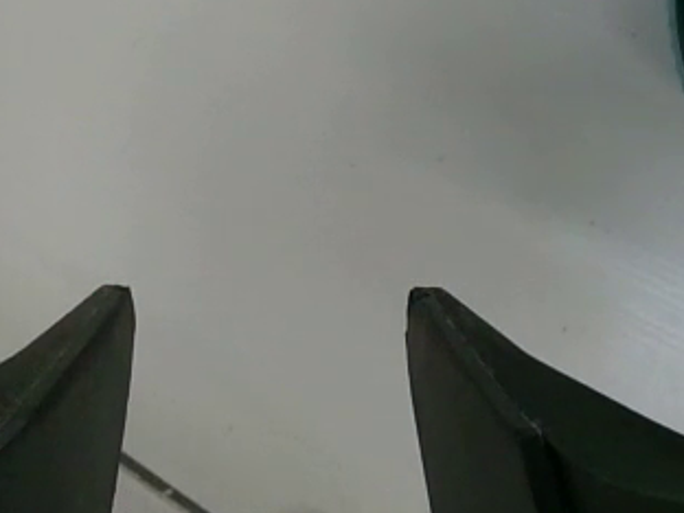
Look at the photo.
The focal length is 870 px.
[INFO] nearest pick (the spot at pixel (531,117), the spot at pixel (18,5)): spot at pixel (531,117)
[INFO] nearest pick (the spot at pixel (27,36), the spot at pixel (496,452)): spot at pixel (496,452)
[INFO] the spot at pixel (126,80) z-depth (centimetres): 42
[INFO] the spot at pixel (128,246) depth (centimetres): 46
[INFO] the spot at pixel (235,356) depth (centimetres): 45
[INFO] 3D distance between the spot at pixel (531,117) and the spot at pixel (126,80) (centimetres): 20
